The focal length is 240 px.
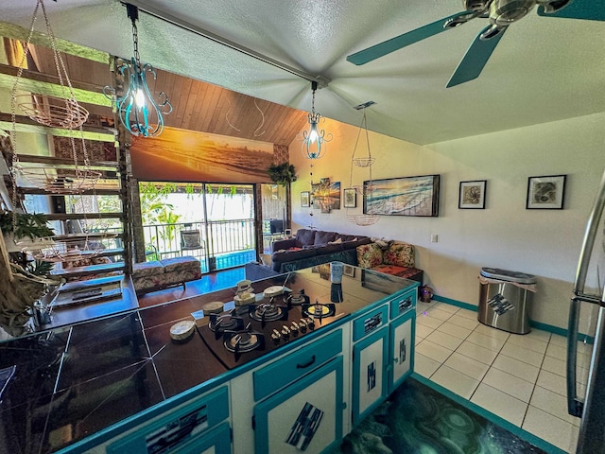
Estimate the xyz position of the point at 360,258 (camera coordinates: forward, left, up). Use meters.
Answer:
(3.97, -0.98, -0.53)

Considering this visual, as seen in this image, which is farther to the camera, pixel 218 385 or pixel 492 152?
pixel 492 152

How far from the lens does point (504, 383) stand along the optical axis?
81.3 inches

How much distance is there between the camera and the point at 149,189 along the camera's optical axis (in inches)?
199

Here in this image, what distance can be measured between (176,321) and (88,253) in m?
0.67

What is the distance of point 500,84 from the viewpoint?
176 cm

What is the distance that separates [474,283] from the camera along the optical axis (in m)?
3.37

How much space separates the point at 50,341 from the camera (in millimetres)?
1146

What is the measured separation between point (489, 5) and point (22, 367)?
7.41 ft

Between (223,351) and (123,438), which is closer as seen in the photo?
(123,438)

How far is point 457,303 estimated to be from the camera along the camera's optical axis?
3.55 meters

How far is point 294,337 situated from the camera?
117 cm

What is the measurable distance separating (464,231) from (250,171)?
4762 mm

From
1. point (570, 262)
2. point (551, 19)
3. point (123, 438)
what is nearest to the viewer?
point (123, 438)

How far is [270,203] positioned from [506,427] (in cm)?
594

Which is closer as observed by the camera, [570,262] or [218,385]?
[218,385]

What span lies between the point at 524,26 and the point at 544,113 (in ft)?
5.84

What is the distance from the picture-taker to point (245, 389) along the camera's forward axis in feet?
3.27

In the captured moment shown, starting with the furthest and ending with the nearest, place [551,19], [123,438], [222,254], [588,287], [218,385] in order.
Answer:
[222,254], [588,287], [551,19], [218,385], [123,438]

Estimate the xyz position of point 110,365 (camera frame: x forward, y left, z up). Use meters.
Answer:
(0.97, 0.79, -0.57)

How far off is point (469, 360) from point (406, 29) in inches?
112

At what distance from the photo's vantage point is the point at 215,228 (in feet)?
19.9

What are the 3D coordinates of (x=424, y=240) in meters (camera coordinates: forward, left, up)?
(3.86, -2.00, -0.22)
